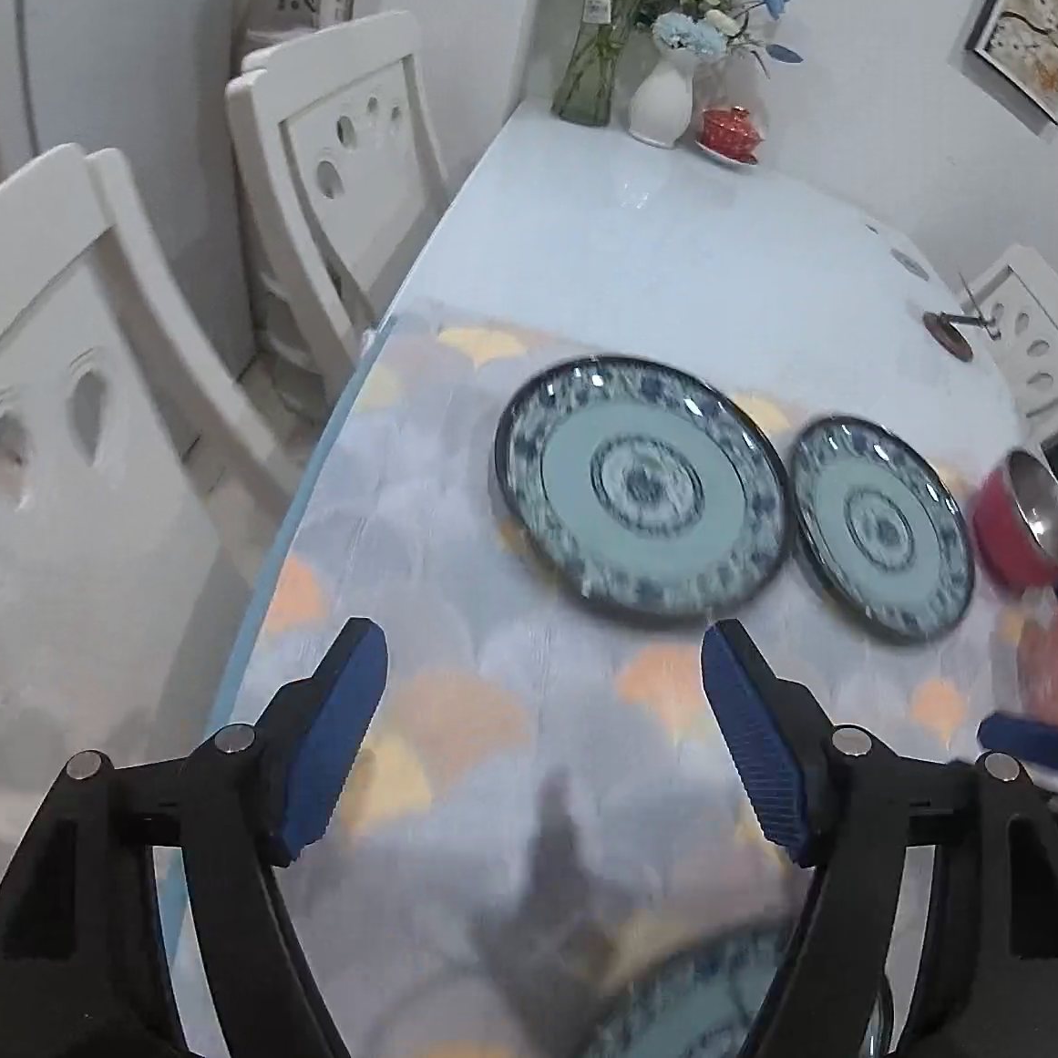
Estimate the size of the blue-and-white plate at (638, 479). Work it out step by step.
True size ~ 16.4 cm
Edges: (538, 375), (750, 595)
Apparent size = sqrt((750 - 538)**2 + (595 - 375)**2) = 306 px
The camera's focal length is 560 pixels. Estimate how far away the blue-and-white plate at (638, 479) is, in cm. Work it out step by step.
Distance from the camera = focal length * true size / apparent size = 560 * 16.4 / 306 = 30.0 cm
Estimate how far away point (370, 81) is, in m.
0.42
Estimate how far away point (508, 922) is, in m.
0.17
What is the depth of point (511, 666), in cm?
23.7
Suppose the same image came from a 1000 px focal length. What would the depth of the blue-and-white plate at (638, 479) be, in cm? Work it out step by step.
Distance from the camera = focal length * true size / apparent size = 1000 * 16.4 / 306 = 53.6 cm
